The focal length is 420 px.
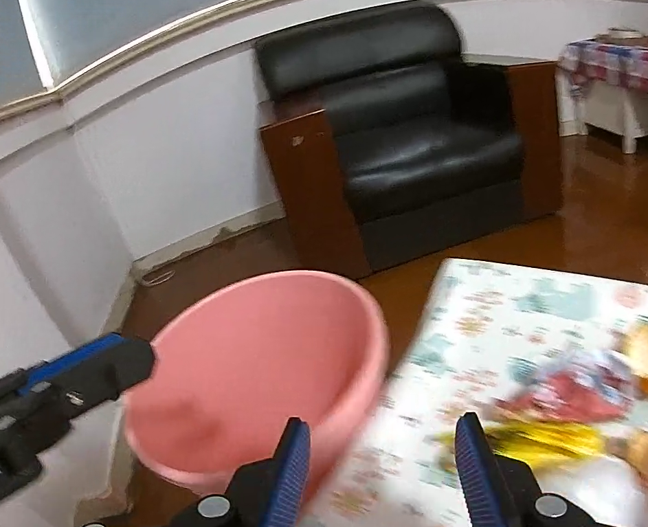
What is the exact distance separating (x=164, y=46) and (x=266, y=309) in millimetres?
1539

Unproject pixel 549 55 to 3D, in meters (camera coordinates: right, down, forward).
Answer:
(1.074, -1.096, 1.730)

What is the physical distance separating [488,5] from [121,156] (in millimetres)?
1764

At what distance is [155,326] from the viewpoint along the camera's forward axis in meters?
1.496

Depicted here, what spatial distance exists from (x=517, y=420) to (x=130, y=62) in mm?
1823

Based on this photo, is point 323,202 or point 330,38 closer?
point 323,202

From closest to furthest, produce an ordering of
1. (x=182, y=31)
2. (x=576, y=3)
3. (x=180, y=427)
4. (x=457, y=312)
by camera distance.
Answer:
(x=457, y=312) < (x=180, y=427) < (x=182, y=31) < (x=576, y=3)

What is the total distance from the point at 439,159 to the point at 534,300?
91.4 centimetres

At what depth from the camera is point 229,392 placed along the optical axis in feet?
1.392

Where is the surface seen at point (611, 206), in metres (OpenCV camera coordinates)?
(1.027, -0.242, 1.277)

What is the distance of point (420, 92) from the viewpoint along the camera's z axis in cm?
146.2

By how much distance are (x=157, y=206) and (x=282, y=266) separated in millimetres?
741

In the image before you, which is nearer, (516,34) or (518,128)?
(518,128)

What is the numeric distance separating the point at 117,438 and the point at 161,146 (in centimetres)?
124.9

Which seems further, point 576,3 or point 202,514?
point 576,3

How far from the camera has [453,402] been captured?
0.268m

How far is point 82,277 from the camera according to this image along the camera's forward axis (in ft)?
4.687

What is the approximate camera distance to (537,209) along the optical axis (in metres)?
1.273

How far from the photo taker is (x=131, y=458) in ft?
3.021

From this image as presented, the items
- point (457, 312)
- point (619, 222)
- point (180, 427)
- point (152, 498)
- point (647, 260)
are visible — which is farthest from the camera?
point (619, 222)

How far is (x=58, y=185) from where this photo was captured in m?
1.395

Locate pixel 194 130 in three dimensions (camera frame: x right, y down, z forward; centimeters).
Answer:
(-56.6, -58.2, 171.7)

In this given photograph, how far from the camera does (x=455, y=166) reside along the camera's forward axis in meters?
1.143
